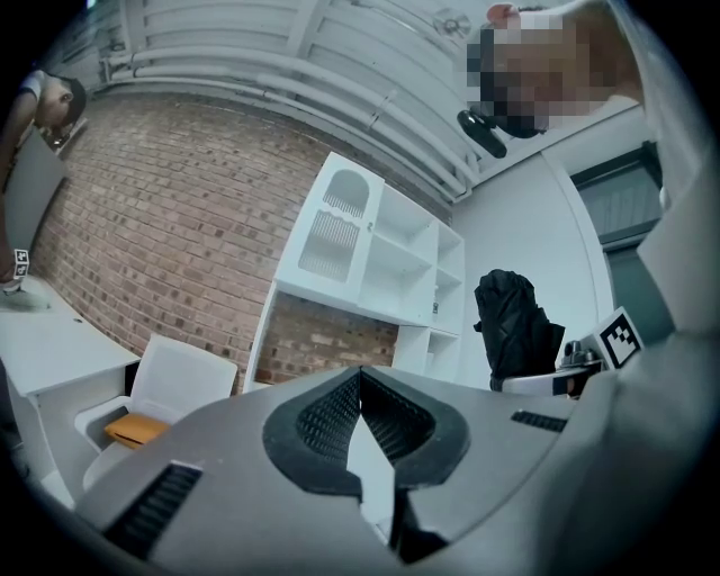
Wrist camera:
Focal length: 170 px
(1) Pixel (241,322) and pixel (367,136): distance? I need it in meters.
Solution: 1.450 meters.
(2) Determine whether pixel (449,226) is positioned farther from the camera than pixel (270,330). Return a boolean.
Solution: True
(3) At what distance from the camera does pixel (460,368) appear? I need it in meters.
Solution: 0.982 meters.
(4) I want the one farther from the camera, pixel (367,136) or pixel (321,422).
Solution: Pixel (367,136).
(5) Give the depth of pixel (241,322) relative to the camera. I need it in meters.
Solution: 0.675 meters.
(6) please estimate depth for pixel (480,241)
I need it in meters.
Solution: 1.186 meters.
